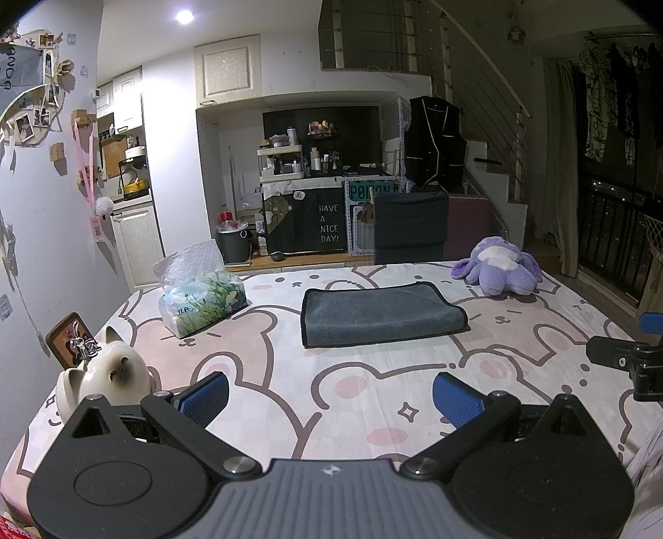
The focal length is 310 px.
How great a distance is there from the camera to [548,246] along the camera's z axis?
2.575 metres

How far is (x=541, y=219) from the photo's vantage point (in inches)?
105.22

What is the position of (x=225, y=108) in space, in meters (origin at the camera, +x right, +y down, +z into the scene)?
(-0.769, -1.422, 1.847)

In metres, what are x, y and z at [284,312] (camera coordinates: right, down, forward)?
(-0.092, 0.019, 0.623)

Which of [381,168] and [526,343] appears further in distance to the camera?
[381,168]

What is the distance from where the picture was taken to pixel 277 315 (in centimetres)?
61.5

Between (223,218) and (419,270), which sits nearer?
(419,270)

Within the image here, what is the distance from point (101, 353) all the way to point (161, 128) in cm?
210.0

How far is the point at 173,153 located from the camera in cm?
182.0

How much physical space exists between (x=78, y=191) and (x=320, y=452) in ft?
3.741

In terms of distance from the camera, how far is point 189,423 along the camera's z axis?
76mm

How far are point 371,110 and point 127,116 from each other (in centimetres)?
193.6

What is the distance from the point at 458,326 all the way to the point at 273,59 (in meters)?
2.055

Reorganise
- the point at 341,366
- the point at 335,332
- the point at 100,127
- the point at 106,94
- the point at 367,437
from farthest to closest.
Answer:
the point at 100,127 > the point at 106,94 > the point at 335,332 > the point at 341,366 > the point at 367,437

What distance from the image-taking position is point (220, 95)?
165.9cm

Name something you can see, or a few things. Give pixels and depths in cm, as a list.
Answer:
- grey towel [383, 315]: 57.2 cm
- cartoon-bear cloth [373, 386]: 42.4 cm
- tissue pack [203, 299]: 56.1 cm
- dark chair [410, 228]: 138.5 cm
- ceramic cat [112, 373]: 33.2 cm
- purple plush toy [499, 270]: 61.6 cm

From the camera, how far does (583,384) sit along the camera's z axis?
0.362 metres

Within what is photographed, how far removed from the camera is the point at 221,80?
160.1 cm
